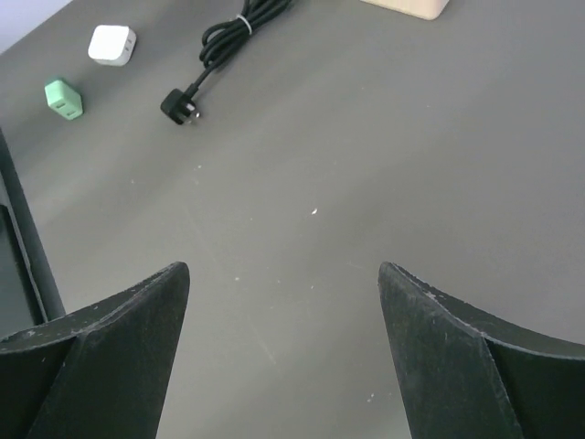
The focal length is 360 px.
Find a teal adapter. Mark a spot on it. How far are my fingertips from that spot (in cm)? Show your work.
Where the fingertips would meet: pixel (283, 271), depth ~ 14.9 cm
Teal adapter: pixel (64, 100), depth ~ 48.1 cm
Forward = object depth - fingertip depth = 48.1 - 14.9 = 33.2 cm
Right of the fingertips ~ -30.6 cm
Down from the fingertips ~ -18.6 cm
Total distance = sqrt(forward**2 + right**2 + down**2) = sqrt(33.2**2 + (-30.6)**2 + (-18.6)**2) = 48.8 cm
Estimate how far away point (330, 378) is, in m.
0.325
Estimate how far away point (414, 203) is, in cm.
35.7
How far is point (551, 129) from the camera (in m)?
0.347
